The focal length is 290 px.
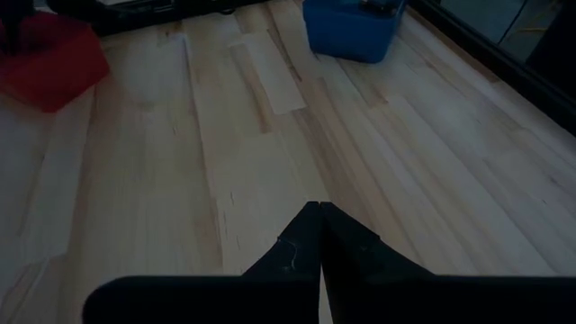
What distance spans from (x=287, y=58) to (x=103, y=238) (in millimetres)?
328

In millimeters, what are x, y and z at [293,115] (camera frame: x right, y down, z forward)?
(3, -58, 358)

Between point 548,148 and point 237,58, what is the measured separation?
40.4 centimetres

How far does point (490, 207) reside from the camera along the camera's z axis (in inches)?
10.51

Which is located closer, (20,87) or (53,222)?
(53,222)

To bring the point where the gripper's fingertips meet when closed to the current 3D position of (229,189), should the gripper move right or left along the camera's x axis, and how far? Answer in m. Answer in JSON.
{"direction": "left", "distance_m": 0.074}

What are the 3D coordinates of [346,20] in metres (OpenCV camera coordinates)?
(0.073, -0.186, 0.377)

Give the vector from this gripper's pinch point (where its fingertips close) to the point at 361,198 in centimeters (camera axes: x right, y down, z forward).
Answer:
(5.8, 1.6, 17.4)

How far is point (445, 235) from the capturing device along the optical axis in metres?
0.254

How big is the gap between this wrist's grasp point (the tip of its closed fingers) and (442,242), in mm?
193

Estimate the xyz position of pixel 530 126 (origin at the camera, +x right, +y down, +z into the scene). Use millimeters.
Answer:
(267, -41, 321)

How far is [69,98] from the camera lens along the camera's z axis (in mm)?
402

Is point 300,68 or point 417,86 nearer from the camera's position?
point 417,86

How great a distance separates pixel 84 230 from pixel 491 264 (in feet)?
1.214

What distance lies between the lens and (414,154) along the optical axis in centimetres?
31.0

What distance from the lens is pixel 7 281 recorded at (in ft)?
0.842

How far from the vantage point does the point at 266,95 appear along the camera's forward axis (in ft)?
1.260

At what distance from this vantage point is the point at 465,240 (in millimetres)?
250

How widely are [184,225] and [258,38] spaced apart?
331mm

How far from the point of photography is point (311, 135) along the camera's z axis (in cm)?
33.6

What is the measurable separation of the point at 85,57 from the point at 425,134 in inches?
17.89

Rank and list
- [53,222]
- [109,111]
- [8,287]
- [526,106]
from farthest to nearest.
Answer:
[109,111], [526,106], [53,222], [8,287]

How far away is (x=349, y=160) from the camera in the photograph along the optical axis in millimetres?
311

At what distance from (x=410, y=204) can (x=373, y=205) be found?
0.035 metres

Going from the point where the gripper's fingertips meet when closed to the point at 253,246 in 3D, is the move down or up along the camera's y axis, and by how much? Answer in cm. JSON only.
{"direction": "down", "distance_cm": 5.6}

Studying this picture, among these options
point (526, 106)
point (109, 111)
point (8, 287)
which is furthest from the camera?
point (109, 111)

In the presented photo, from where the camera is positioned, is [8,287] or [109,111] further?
[109,111]
